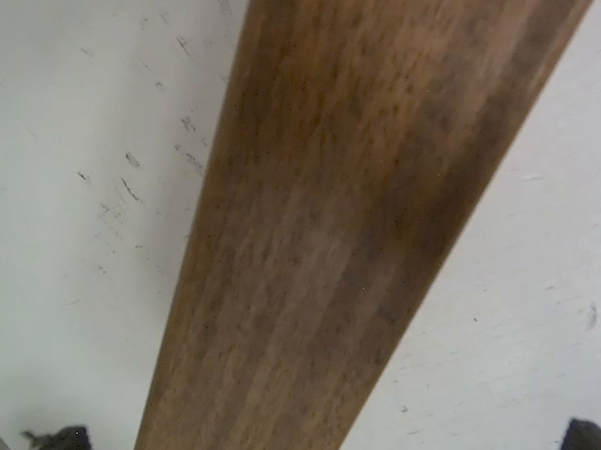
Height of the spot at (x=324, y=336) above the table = 8.0 cm
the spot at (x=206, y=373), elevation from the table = 8.4 cm
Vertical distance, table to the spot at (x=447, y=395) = 0.0 cm
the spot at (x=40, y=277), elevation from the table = 0.0 cm
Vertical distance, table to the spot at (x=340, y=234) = 8.1 cm
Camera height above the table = 15.5 cm
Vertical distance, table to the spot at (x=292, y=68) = 8.4 cm
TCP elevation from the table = 8.9 cm
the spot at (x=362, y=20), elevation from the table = 8.3 cm
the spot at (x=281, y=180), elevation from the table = 8.3 cm
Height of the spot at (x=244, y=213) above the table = 8.4 cm
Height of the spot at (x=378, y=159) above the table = 8.1 cm
